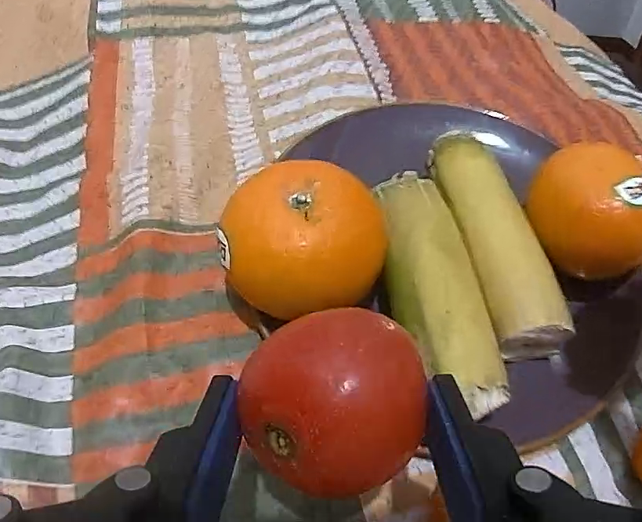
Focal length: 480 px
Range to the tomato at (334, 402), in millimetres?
96 millimetres.
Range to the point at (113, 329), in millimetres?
193 millimetres.
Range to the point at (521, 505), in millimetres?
69 millimetres.
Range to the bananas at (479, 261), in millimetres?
191 millimetres.
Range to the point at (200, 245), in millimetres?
222 millimetres.
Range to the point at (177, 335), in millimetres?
192 millimetres.
